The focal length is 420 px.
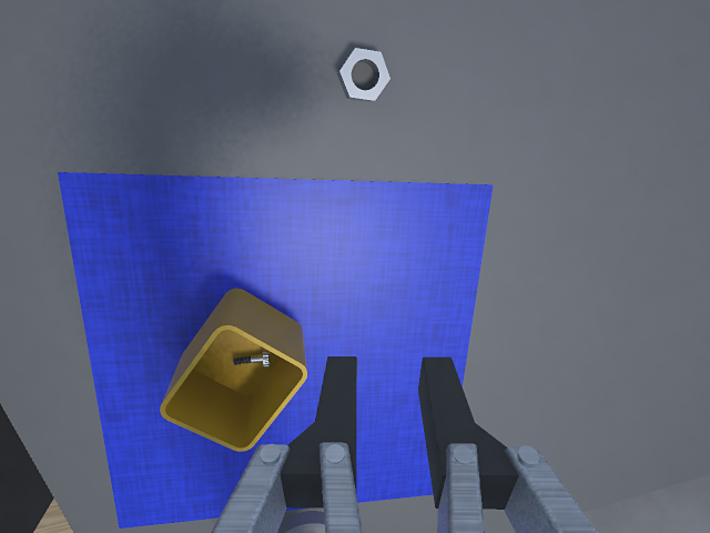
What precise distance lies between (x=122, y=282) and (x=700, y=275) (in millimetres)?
654

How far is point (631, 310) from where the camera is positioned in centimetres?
51.2

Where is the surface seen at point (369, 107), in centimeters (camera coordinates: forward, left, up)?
(38.5, -1.4, 14.6)

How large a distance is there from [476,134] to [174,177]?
0.287m

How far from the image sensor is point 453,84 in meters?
0.391

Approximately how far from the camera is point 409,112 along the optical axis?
39.2 centimetres

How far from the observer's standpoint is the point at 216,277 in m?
0.411

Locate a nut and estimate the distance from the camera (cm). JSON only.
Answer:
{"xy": [377, 70], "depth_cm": 36.0}

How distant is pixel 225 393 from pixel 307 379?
8.8 cm

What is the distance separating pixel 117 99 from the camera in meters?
0.349

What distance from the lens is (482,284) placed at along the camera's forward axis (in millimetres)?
465

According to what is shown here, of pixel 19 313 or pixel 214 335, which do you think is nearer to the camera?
pixel 214 335

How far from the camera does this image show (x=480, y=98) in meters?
0.399

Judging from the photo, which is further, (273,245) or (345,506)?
(273,245)

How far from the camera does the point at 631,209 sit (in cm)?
46.6

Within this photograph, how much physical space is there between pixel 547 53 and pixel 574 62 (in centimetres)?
3.0

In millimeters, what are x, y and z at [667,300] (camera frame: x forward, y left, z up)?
(517, -385, -42)

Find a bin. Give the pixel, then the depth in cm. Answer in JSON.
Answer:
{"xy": [240, 389], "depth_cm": 45.2}

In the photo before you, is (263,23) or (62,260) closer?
(263,23)

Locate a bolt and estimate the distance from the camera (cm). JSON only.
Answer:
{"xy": [254, 359], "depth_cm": 42.9}
